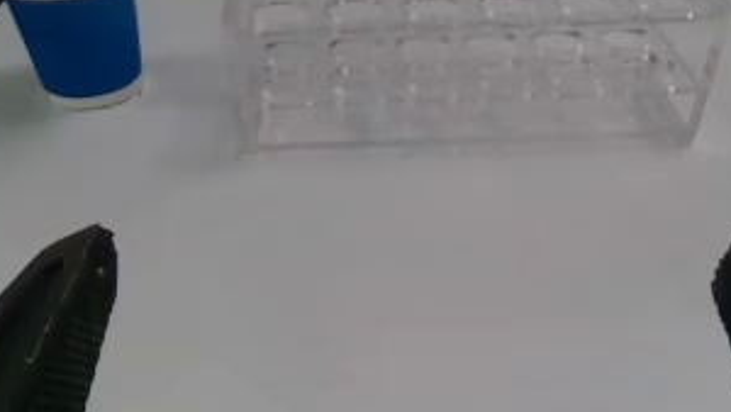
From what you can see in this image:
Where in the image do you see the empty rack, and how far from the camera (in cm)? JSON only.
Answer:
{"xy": [471, 49], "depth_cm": 39.5}

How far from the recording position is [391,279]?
0.335 metres

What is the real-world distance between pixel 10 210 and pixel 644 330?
0.971 ft

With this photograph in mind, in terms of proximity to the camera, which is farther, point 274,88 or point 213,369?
point 274,88

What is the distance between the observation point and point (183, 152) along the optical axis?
1.375 ft

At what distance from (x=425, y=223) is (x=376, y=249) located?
1.14 inches

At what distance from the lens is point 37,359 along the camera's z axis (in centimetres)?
8.8

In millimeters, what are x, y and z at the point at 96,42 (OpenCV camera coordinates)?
(-147, -88, 435)

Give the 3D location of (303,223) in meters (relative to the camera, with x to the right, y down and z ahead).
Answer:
(-0.029, 0.009, 0.367)

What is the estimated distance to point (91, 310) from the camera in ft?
0.348

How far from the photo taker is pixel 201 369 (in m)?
0.296

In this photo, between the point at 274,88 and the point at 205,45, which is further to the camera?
the point at 205,45

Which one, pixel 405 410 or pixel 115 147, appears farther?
pixel 115 147

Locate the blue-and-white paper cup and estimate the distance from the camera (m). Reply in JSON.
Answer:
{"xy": [76, 8], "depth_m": 0.417}

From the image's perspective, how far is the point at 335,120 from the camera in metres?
0.417

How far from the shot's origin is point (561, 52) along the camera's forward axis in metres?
0.395

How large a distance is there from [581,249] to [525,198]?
0.043 metres

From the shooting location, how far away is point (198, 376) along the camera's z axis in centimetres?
29.3

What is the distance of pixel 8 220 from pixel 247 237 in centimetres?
11.9
